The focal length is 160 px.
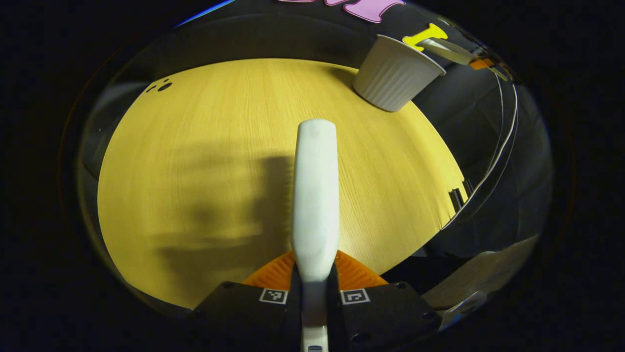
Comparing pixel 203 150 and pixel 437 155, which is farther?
pixel 437 155

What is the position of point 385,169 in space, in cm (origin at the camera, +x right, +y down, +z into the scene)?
(13.9, -1.5, 27.7)

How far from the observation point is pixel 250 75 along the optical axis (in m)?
0.301

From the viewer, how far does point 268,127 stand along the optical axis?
24.6 cm

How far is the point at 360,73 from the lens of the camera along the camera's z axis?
324mm

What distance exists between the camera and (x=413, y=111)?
45.1cm

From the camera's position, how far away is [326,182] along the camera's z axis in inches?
4.50

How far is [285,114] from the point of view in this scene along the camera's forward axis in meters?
0.269

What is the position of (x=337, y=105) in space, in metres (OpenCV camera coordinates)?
(0.056, -0.181, 0.322)

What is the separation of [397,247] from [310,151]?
234 mm

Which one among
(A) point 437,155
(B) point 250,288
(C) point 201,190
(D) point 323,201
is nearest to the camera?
(B) point 250,288

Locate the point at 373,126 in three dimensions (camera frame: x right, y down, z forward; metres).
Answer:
(0.138, -0.127, 0.325)

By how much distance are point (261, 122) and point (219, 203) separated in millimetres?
163

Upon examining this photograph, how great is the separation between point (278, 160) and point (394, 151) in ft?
0.809

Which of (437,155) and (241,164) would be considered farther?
(437,155)

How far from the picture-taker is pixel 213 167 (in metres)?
0.192

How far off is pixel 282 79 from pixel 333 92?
135mm

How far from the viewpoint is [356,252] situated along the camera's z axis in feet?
0.645

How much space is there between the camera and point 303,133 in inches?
5.27

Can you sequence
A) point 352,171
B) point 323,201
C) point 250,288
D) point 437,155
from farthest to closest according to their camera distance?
point 437,155 → point 352,171 → point 323,201 → point 250,288

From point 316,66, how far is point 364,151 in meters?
0.383

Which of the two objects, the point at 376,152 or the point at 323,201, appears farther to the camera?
the point at 376,152

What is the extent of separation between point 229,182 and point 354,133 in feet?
0.801
